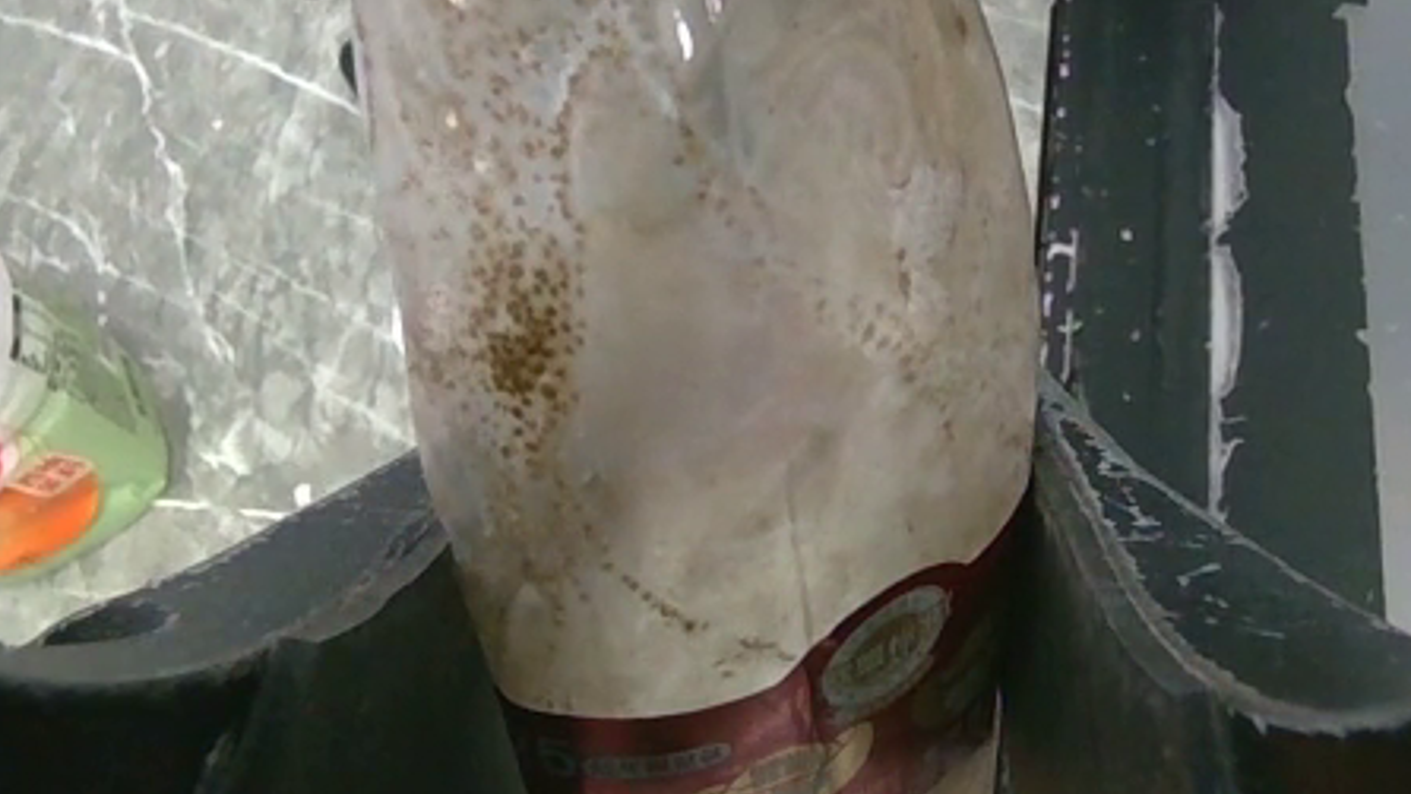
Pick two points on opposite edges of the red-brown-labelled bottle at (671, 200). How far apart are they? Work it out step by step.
Physical size ≈ 4.4 cm
Edge pixels: (384, 228), (1020, 168)
Apparent size = √((1020 - 384)² + (228 - 168)²) = 639 px
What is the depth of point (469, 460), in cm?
9.0
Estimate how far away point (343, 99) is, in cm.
57.7
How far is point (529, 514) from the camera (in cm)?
9.0
